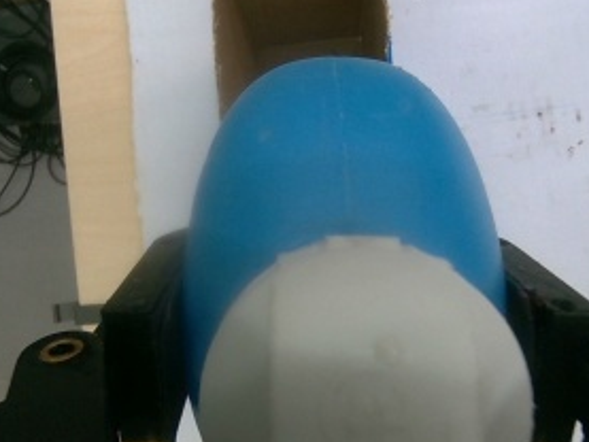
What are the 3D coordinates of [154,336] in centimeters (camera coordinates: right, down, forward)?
(-2.2, 1.8, 7.0)

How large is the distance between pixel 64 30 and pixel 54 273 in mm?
951

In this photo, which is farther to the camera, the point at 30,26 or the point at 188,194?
the point at 30,26

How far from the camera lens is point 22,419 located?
54 mm

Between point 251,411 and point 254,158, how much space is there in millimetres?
42

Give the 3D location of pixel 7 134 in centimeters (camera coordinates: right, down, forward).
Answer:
(-77.2, -23.2, 121.8)

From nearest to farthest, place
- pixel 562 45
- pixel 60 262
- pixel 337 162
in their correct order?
pixel 337 162
pixel 562 45
pixel 60 262

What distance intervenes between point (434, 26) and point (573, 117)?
0.14 metres

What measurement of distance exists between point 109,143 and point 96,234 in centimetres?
9.5

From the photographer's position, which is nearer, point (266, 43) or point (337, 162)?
point (337, 162)

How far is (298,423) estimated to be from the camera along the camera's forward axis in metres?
0.05

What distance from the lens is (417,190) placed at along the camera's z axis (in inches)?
2.96

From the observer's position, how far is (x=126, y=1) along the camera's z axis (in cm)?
44.5

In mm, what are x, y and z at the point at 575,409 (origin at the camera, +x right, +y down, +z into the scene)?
(45, 30, 75)

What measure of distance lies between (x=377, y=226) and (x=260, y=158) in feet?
0.08

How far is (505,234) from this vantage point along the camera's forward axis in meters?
0.40

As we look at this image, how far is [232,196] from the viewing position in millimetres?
78

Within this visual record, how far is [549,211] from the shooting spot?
15.66 inches

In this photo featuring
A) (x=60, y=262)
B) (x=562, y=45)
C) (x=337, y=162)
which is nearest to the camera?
(x=337, y=162)

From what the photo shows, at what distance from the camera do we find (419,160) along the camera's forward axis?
7.8 centimetres

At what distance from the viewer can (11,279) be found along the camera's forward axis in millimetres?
1253

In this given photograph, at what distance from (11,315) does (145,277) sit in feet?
4.67

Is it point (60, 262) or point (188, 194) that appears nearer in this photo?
point (188, 194)
